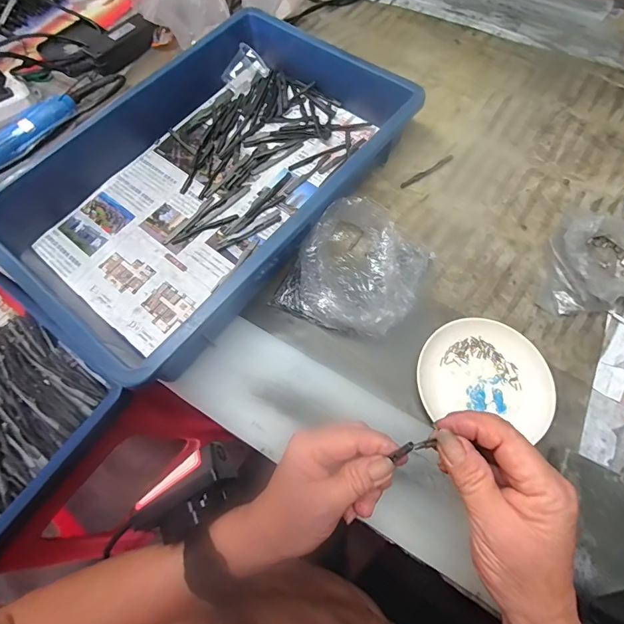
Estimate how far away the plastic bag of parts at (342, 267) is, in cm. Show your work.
Endpoints: (380, 206), (317, 325)
Actual size: about 14.0 cm
Apparent size = sqrt((380 - 317)^2 + (325 - 206)^2) = 135 px
Focal length: about 390 px
Depth = focal length * actual size / apparent size = 390 * 14.0 / 135 = 40.4 cm
